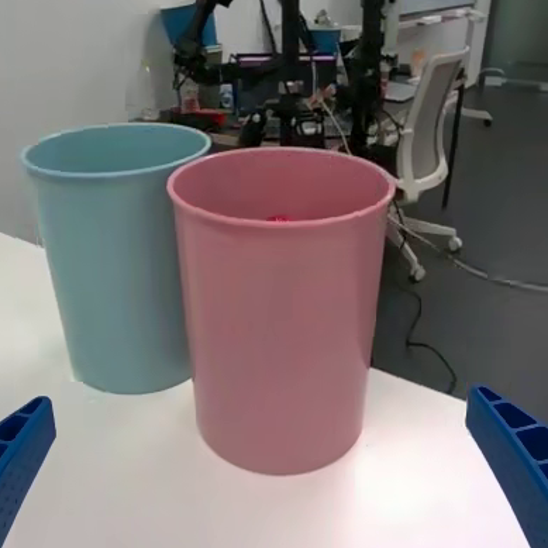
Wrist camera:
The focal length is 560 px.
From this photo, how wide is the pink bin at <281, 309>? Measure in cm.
roughly 14.2 cm
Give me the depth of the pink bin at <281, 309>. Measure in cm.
roughly 36.3 cm
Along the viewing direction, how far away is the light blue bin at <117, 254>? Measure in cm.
roughly 45.7 cm
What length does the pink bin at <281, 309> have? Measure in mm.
roughly 267 mm
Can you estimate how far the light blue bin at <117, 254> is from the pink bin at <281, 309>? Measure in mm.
roughly 165 mm
